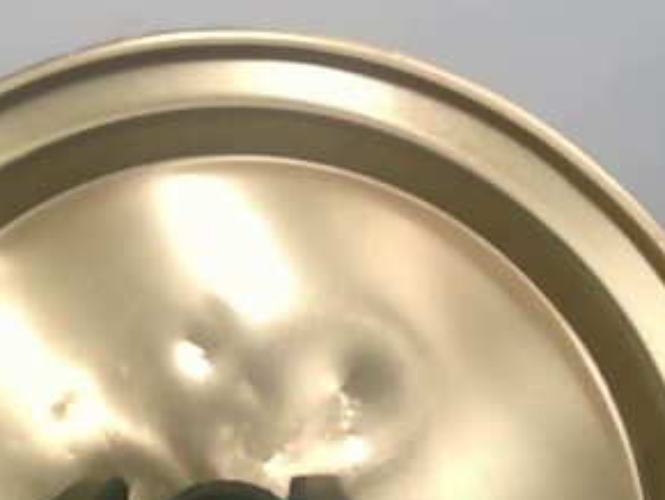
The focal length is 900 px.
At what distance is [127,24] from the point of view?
442mm

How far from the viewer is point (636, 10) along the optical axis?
0.510 meters

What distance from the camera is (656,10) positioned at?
0.513 m

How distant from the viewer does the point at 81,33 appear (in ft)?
1.435

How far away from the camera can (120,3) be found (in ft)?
1.443

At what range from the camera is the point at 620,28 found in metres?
0.509

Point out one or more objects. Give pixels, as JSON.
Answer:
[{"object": "lid", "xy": [244, 271]}]

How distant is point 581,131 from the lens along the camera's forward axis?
51.0 centimetres
